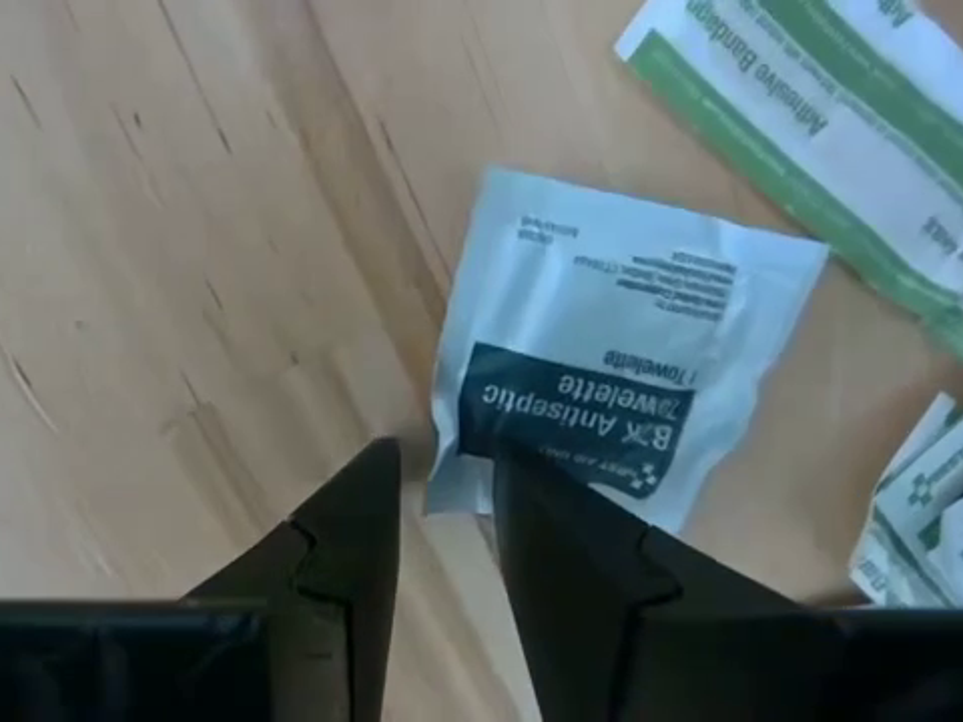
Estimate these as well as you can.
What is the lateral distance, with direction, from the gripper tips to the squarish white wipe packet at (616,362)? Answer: Around 2.5 centimeters to the right.
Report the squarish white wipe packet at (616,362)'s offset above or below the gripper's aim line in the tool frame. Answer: Just 2.0 centimeters up.
